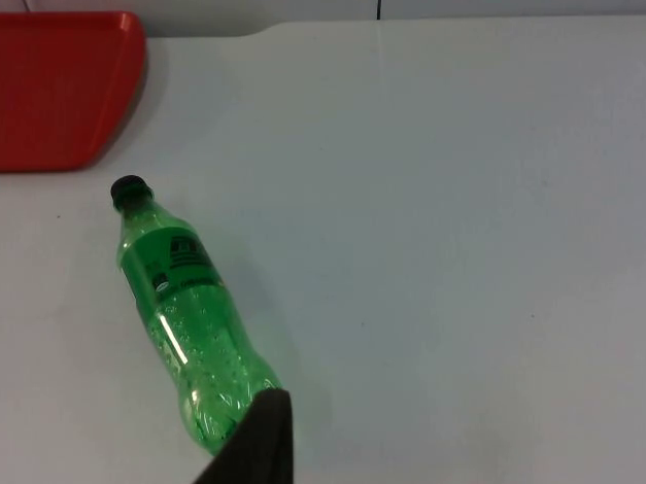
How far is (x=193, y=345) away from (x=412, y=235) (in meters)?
0.21

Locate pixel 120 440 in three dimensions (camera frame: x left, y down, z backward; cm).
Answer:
(13.1, 12.8, -40.3)

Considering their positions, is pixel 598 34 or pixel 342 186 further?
pixel 598 34

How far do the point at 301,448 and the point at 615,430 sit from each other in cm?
20.1

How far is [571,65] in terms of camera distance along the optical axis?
666mm

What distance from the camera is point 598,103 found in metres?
0.62

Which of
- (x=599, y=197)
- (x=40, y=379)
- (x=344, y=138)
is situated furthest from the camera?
(x=344, y=138)

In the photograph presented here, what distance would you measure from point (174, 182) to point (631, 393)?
39.5 centimetres

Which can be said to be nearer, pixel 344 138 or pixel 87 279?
pixel 87 279

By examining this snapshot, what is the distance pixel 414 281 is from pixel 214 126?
0.26 metres

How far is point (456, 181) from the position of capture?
0.56 metres

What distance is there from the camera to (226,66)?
0.67 m

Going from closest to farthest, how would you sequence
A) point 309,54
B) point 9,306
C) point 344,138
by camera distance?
point 9,306, point 344,138, point 309,54

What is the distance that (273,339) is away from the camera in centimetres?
45.1

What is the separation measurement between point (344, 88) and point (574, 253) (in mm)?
283

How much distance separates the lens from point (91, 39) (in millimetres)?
698

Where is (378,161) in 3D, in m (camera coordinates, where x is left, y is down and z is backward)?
(-0.051, -0.074, -0.573)

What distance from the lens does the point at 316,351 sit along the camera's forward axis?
1.457 ft

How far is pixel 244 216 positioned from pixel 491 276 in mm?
207

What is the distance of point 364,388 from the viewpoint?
42.4 centimetres

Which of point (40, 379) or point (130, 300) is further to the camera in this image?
point (130, 300)

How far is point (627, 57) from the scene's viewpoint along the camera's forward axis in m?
0.67

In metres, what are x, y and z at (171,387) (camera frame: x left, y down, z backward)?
(0.103, 0.100, -0.427)
